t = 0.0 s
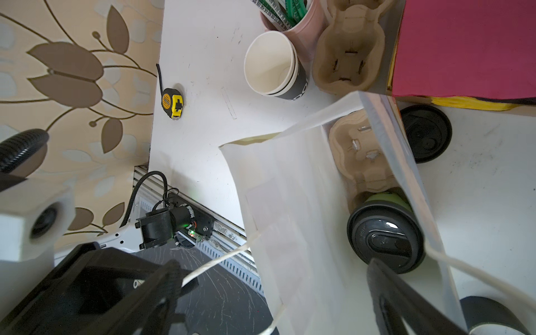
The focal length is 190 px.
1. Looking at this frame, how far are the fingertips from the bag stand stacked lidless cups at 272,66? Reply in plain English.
Distance from the claw tips to the bag stand stacked lidless cups at 272,66 is estimated at 28.2 centimetres.
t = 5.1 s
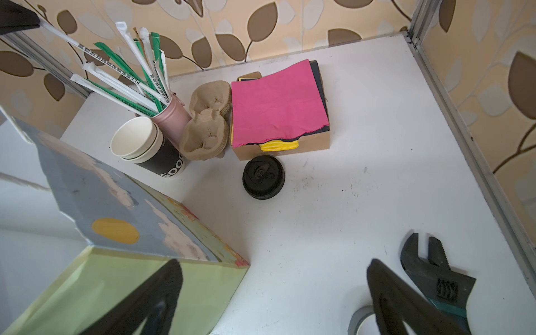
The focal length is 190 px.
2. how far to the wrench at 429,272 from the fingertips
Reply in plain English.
Right now, the wrench at 429,272 is 29.1 centimetres from the gripper tips.
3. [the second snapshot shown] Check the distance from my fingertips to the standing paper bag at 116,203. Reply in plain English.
Distance from the fingertips to the standing paper bag at 116,203: 15.6 centimetres.
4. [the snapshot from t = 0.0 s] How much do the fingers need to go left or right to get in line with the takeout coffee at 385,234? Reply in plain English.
The lateral shift required before the jaws line up with the takeout coffee at 385,234 is 15.2 centimetres to the right.
